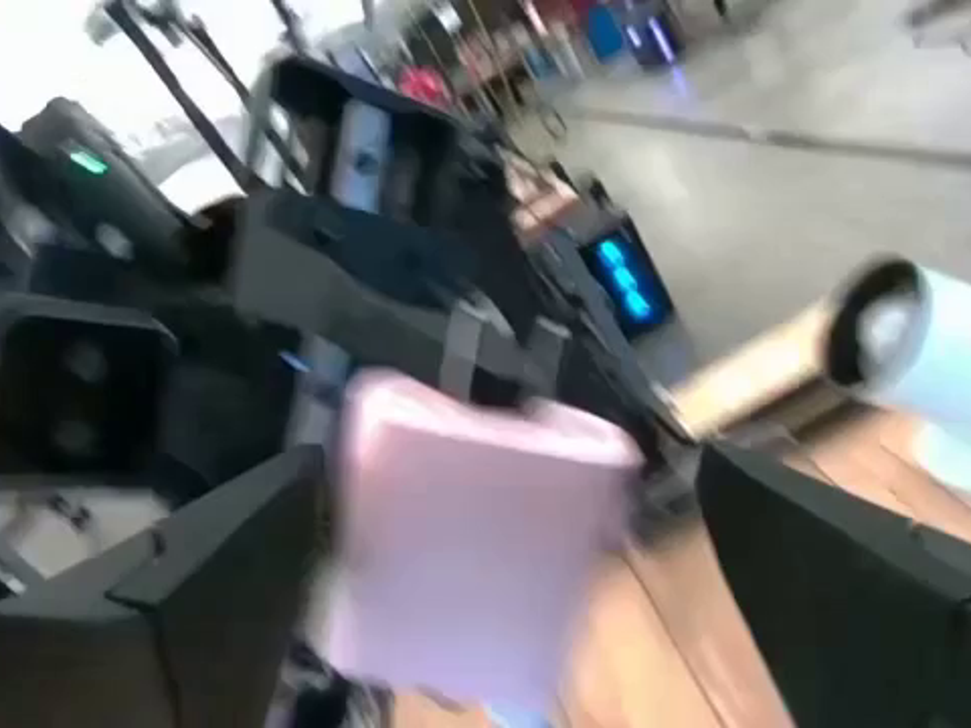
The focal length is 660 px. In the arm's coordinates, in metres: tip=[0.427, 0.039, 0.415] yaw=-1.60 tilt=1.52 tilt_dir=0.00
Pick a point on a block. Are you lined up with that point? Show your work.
Block: at (480, 528)
Going straight down, the gripper lands at: (520, 472)
Offset right in the image ≈ -0.007 m
Offset up in the image ≈ -0.013 m
Image right, in the arm's axes = (cos(yaw), sin(yaw)) = (cos(-1.60), sin(-1.60)) = (-0.029, -1.000)
Image up, in the arm's axes = (-sin(yaw), cos(yaw)) = (1.000, -0.029)
Move = offset right × image right + offset up × image up = -0.007 × (-0.029, -1.000) + (-0.013) × (1.000, -0.029) = (-0.013, 0.007) m
Goal = tip + move = (0.427, 0.039) + (-0.013, 0.007) = (0.414, 0.046) m
Distance to move = √((-0.013)² + 0.007²) = 0.015 m
Lined up (within 0.02 m)? 0.015 < 0.02, so yes
